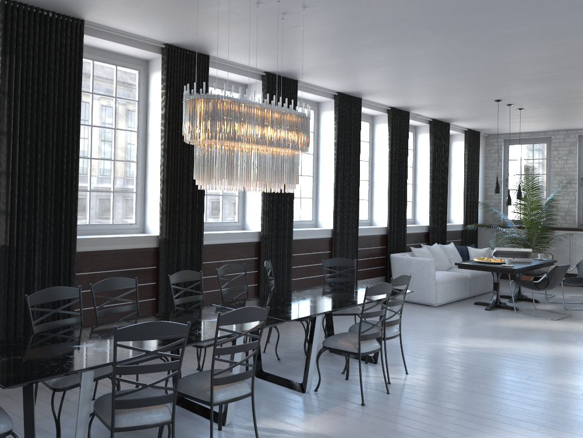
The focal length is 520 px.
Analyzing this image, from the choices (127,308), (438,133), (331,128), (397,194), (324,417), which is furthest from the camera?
(438,133)

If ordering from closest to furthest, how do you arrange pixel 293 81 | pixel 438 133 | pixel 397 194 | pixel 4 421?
pixel 4 421, pixel 293 81, pixel 397 194, pixel 438 133

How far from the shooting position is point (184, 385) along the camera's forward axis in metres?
3.28

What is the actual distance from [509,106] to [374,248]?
10.8 ft

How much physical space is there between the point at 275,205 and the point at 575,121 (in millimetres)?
6822

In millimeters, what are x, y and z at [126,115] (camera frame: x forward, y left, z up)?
(5733, 1845, 1161)

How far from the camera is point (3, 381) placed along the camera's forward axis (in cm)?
255

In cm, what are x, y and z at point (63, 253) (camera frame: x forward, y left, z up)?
(487, 215, -32)

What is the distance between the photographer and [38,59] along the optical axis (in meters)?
4.61

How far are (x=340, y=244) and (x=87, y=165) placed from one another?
13.2ft

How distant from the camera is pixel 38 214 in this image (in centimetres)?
467

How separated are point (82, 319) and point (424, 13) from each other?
381 centimetres

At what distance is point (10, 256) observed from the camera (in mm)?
4523

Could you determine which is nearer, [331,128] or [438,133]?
[331,128]

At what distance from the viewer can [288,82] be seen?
22.9 ft

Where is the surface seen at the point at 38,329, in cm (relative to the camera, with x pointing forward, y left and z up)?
(362, 176, -76)

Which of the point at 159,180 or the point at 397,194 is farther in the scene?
the point at 397,194

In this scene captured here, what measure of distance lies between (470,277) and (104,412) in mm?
7450

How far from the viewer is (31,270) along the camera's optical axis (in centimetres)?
462

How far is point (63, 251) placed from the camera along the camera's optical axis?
4.88m

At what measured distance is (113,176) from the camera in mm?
5623

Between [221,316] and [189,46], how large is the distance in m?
3.67
